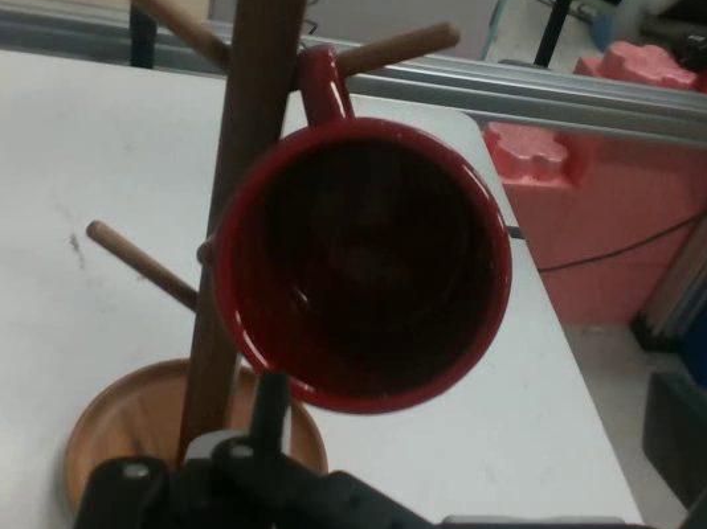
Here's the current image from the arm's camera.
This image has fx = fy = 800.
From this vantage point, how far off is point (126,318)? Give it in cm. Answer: roughly 56 cm
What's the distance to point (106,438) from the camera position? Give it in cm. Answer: roughly 47 cm
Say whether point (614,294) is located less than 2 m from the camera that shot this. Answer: yes
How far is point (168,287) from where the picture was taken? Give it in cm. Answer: roughly 37 cm
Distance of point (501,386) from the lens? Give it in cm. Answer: roughly 58 cm
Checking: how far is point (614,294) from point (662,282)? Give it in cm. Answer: roughly 8 cm
